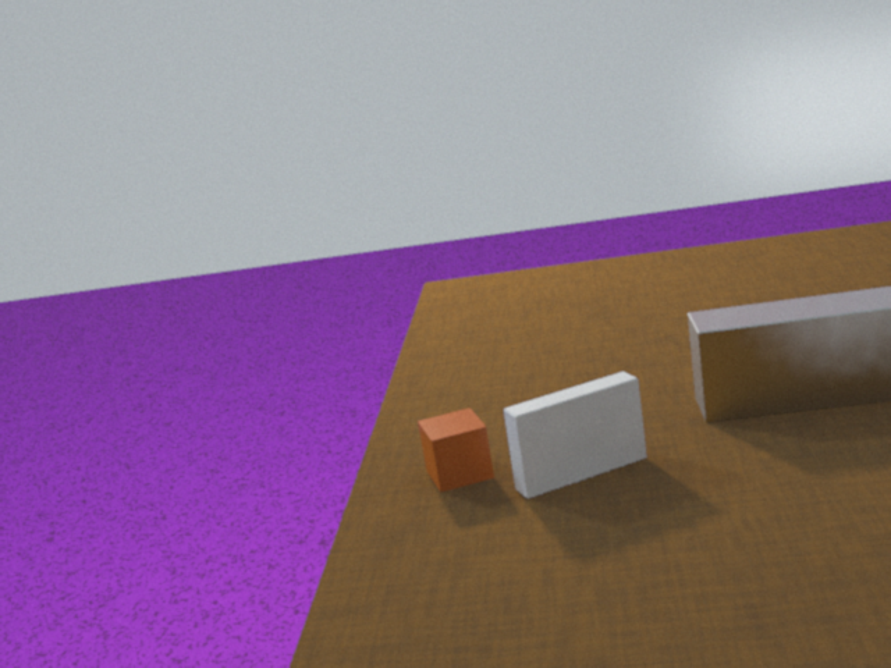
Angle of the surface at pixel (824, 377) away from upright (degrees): 0
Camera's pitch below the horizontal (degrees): 18
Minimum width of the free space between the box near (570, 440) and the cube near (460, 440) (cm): 2.4
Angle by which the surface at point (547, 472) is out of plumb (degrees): 0
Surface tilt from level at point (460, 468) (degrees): 90
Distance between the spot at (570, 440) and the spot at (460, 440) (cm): 6.8
